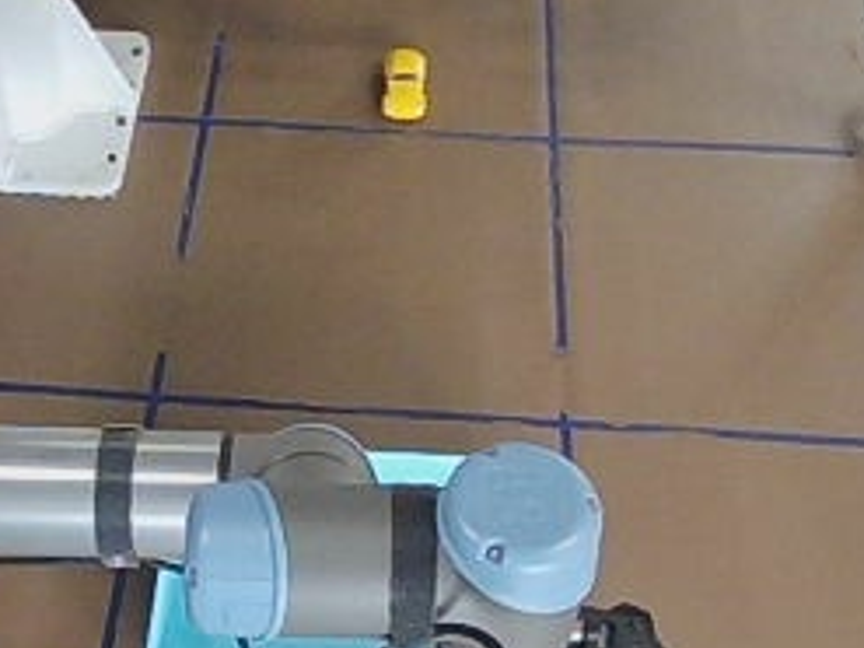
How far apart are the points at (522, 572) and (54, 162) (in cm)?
100.6
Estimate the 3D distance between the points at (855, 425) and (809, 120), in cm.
43.8
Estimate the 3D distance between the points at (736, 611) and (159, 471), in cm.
61.8
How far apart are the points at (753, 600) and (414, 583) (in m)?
0.637
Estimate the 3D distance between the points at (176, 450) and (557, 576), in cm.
24.8
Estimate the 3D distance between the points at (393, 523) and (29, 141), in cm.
98.4
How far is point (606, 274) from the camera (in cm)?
134.8
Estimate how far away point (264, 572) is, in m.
0.594
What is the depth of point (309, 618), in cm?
60.3
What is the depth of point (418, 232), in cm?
138.4
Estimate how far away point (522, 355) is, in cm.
128.6
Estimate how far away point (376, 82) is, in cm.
151.9
